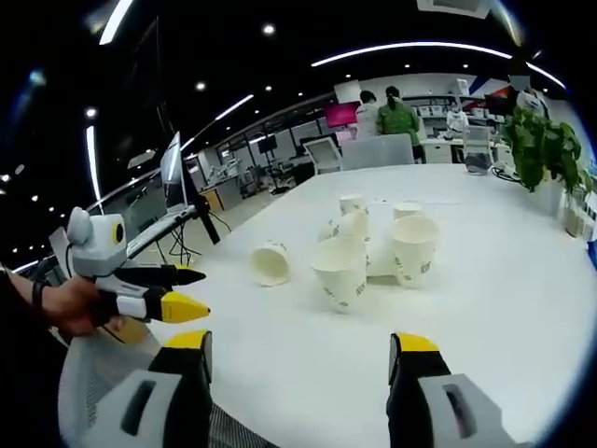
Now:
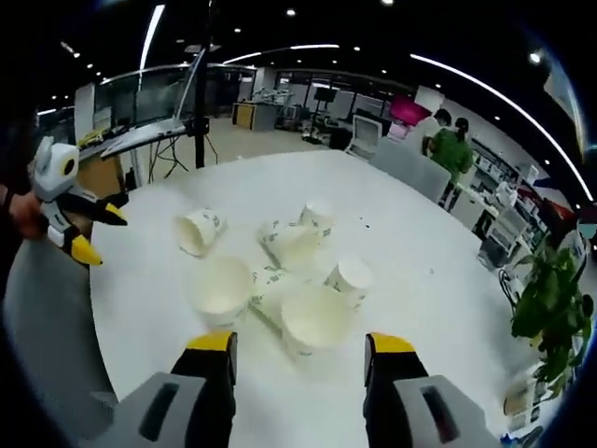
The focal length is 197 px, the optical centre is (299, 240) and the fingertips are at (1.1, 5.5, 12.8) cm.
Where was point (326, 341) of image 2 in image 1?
[431, 235]
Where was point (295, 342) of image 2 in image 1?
[416, 249]
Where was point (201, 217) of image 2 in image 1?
[272, 246]
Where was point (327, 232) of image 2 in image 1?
[367, 211]
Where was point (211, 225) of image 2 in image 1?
[282, 249]
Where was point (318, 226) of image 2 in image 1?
[359, 207]
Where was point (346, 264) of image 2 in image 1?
[399, 205]
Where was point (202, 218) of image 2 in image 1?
[274, 246]
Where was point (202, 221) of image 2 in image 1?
[276, 247]
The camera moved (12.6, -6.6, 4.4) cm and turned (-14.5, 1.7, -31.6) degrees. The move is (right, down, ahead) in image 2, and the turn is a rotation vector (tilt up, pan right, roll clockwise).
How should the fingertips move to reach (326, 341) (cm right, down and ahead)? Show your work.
Match in image 1: (431, 235)
Lens distortion: too large to triangulate
Depth by eye: about 16.9 cm
Right of the camera: about 2.5 cm
Down from the camera: about 9.6 cm
From the fingertips = (right, down, depth) - fingertips = (2.5, 9.6, 16.9) - (1.1, 5.5, 12.8) = (1.4, 4.1, 4.1) cm
Between the fingers? no
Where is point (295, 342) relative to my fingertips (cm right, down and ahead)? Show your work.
Match in image 1: (416, 249)
Lens distortion: too large to triangulate
Depth by eye: about 17.6 cm
Right of the camera: about -0.4 cm
Down from the camera: about 10.1 cm
From the fingertips = (right, down, depth) - fingertips = (-0.4, 10.1, 17.6) - (1.1, 5.5, 12.8) = (-1.5, 4.6, 4.8) cm
Between the fingers? no
